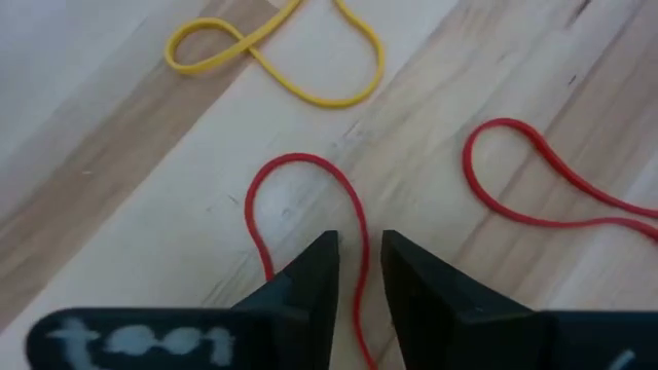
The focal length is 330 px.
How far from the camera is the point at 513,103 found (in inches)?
4.60

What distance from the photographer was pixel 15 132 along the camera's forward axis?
12.0 centimetres

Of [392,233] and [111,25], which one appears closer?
[392,233]

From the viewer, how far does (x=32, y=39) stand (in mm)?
125

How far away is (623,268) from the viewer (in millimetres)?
107

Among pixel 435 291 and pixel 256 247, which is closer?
pixel 435 291

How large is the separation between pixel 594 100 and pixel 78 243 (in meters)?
0.19

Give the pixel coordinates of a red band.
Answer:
(309, 207)

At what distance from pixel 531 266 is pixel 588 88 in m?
0.07

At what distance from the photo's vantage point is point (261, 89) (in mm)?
120

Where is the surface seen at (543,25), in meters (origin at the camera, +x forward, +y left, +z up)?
(0.121, -0.078, 0.060)

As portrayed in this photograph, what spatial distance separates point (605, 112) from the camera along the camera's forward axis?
0.12 metres

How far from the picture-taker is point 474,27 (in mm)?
122

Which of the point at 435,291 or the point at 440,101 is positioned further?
the point at 440,101

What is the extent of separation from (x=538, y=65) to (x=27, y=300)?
0.639ft

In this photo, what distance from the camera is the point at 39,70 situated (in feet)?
0.41

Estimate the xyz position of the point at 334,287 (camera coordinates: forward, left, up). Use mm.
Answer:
(85, -1, -25)

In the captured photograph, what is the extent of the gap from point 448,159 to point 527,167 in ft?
0.09
